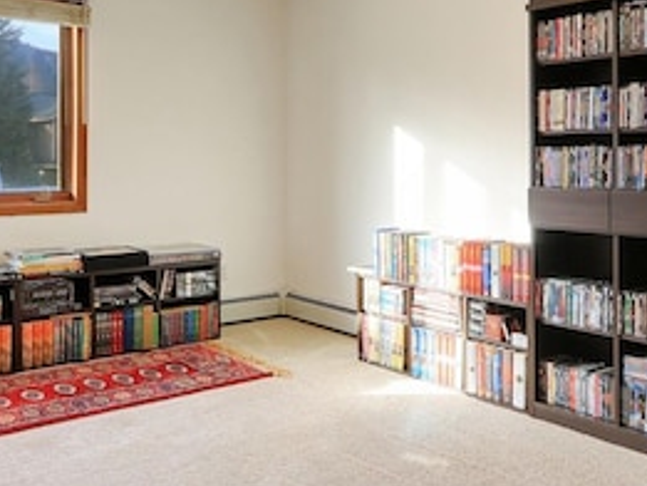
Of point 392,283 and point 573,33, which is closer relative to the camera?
point 573,33

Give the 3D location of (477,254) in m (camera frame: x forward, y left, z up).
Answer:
(4.19, -0.85, -0.05)

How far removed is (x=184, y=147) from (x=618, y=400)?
139 inches

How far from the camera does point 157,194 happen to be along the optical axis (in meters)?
5.60

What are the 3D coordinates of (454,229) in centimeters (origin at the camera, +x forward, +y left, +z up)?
(478, -83, 9)

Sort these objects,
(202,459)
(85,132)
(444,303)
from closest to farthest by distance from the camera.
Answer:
(202,459), (444,303), (85,132)

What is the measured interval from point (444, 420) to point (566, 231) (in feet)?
3.71

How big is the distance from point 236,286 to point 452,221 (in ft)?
6.59

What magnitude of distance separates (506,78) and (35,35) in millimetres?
3085

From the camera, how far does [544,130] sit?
3.80 m

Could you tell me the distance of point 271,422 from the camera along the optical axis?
384 cm

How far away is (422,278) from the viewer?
4564 mm

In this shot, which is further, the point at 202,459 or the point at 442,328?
the point at 442,328

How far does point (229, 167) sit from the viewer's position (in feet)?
19.5

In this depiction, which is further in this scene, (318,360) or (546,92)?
(318,360)

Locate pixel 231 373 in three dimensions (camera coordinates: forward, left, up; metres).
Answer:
(4.64, 0.54, -0.76)

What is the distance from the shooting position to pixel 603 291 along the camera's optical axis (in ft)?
11.8

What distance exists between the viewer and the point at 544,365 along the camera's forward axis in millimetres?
3883

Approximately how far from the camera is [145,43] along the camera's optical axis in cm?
542

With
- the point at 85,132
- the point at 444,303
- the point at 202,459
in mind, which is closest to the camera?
the point at 202,459

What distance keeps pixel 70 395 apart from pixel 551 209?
2714 millimetres

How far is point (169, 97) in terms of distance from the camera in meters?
5.59

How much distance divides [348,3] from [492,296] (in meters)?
2.57
